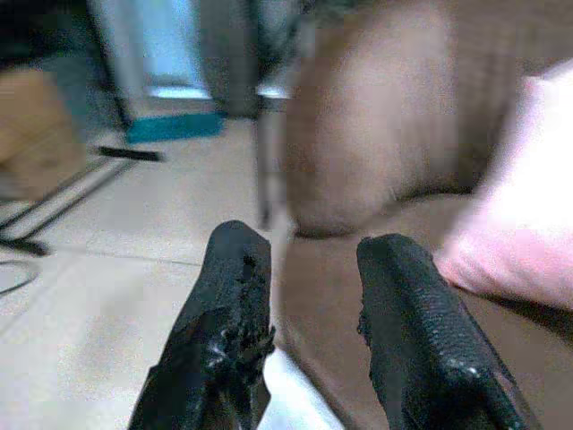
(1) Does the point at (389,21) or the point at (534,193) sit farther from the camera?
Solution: the point at (389,21)
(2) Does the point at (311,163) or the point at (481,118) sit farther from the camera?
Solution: the point at (481,118)
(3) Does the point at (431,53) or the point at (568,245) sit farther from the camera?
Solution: the point at (431,53)
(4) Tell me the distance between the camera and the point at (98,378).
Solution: 779 mm
